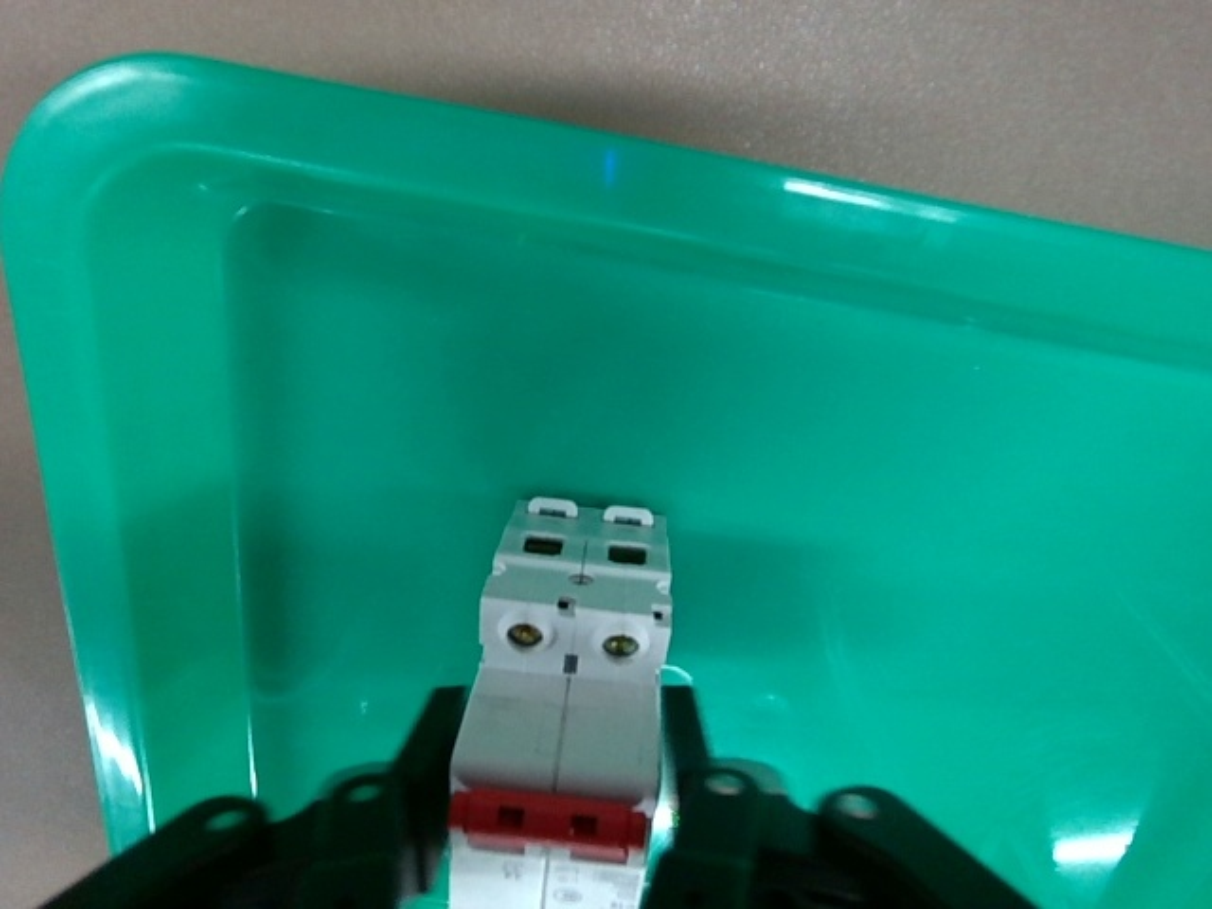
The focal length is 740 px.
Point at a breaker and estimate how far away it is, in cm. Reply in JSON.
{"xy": [557, 748], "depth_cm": 12.6}
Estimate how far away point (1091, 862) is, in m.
0.221
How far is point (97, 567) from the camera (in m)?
0.151
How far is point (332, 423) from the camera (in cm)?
16.7
